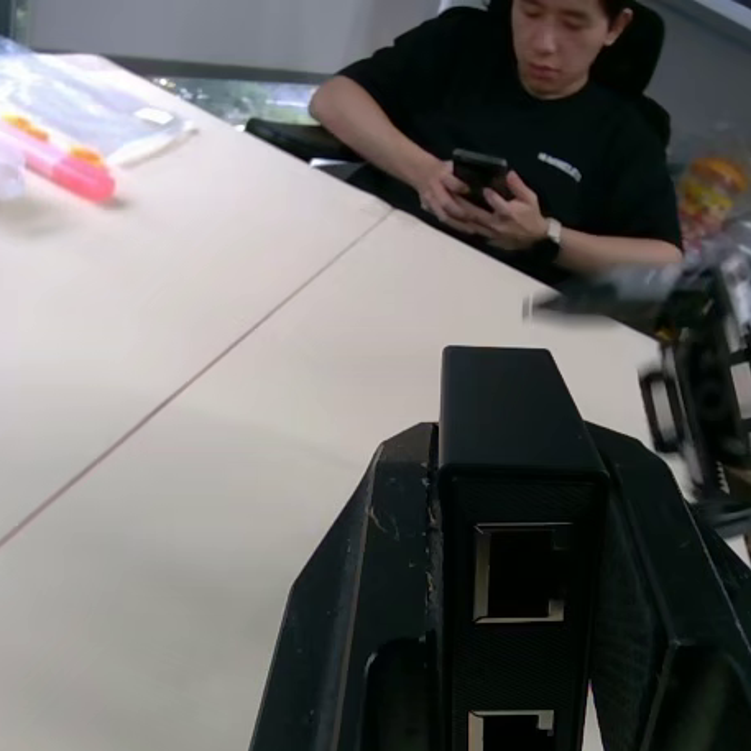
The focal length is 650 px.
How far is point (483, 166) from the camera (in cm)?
83.5
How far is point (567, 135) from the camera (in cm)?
102.7
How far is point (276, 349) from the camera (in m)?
0.41
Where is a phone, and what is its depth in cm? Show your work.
Position in the image: (480, 171)
Edges: (479, 154), (486, 209)
Apparent span = √((486 - 479)² + (209 - 154)²) = 55 px
True span ≈ 7.1 cm
Distance from the camera = focal length · true span / apparent span = 650 · 7.1 / 55 = 83.9 cm
